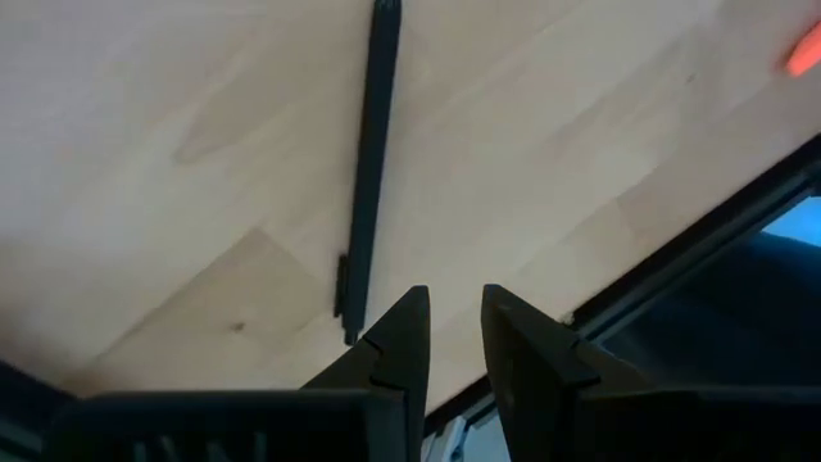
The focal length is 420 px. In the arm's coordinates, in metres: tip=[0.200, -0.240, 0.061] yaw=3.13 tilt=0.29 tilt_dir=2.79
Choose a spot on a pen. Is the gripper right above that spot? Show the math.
Pen: at (367, 167)
Going straight down, the gripper lands at: (390, 208)
Offset right in the image ≈ -0.009 m
Offset up in the image ≈ 0.019 m
Image right, in the arm's axes = (cos(yaw), sin(yaw)) = (cos(3.13), sin(3.13)) = (-1.000, 0.012)
Image up, in the arm's axes = (-sin(yaw), cos(yaw)) = (-0.012, -1.000)
Move = offset right * image right + offset up * image up = -0.009 * (-1.000, 0.012) + 0.019 * (-0.012, -1.000) = (0.009, -0.019) m
Target = tip + move = (0.200, -0.240) + (0.009, -0.019) = (0.209, -0.259) m
Distance to move = sqrt(0.009^2 + (-0.019)^2) = 0.021 m
Lined up (within 0.02 m)? 0.021 >= 0.02, so no
